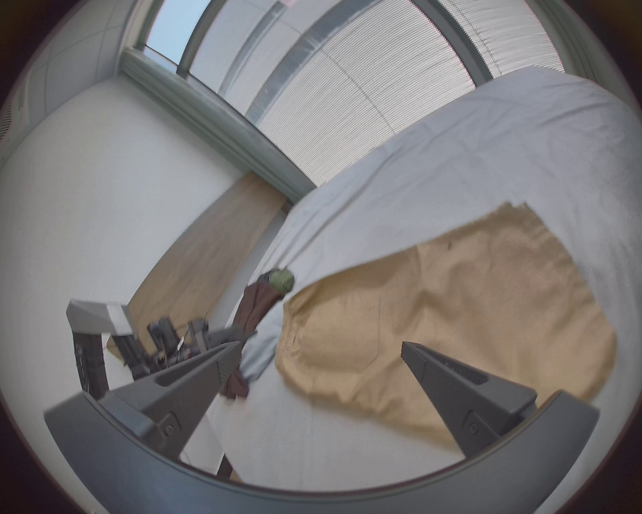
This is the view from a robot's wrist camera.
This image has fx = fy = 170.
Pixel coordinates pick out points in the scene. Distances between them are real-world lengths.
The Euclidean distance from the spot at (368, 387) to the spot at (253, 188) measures 1.393 m.
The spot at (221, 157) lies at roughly 1.197 m from the camera.
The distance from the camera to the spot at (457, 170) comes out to 0.302 m.
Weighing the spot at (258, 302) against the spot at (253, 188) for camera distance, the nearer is the spot at (258, 302).
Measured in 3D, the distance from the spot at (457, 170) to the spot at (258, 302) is 0.667 m.
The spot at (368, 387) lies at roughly 0.170 m from the camera.
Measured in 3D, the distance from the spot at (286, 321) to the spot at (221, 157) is 1.487 m.
